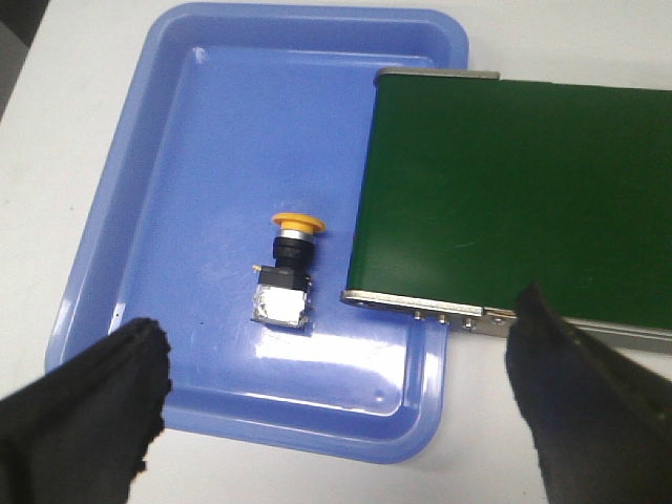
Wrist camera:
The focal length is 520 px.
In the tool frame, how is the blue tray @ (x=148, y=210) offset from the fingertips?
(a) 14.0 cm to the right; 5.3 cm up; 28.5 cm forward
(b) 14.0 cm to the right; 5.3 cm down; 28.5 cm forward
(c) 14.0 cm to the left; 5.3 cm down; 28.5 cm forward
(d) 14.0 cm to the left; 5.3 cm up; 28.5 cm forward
(c) 14.0 cm to the left; 5.3 cm down; 28.5 cm forward
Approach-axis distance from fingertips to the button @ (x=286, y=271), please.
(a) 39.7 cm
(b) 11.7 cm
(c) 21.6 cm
(c) 21.6 cm
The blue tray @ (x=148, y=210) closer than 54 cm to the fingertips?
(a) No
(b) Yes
(b) Yes
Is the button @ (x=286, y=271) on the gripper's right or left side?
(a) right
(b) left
(b) left
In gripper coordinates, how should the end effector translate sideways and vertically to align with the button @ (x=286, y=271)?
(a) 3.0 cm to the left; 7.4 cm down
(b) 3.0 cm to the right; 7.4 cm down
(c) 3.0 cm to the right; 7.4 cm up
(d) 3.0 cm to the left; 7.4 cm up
(a) 3.0 cm to the left; 7.4 cm down
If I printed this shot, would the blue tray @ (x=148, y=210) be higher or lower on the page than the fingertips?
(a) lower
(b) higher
(b) higher
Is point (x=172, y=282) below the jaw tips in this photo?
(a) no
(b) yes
(a) no
